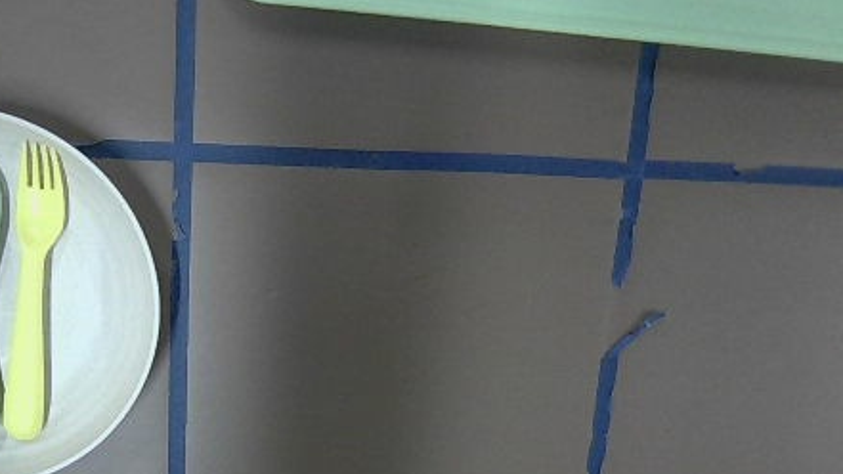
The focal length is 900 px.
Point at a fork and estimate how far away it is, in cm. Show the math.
Pixel: (41, 176)
Edges: (26, 439), (45, 145)
Size in the image = sqrt((45 - 26)**2 + (439 - 145)**2) = 295 px
Actual size ~ 15.3 cm
Distance = focal length * actual size / size in the image = 900 * 15.3 / 295 = 46.7 cm
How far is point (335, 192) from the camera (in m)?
0.47
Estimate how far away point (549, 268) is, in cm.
48.2
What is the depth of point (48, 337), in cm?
47.8
